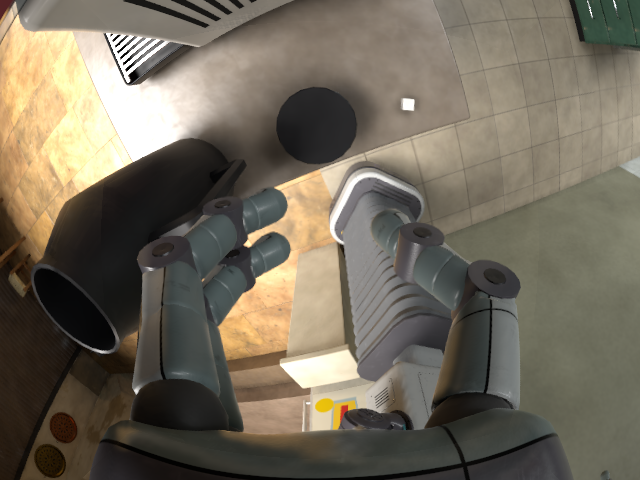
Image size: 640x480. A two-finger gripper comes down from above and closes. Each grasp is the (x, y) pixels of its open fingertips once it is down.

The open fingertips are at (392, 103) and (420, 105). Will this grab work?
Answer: Yes

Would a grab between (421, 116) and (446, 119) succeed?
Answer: No

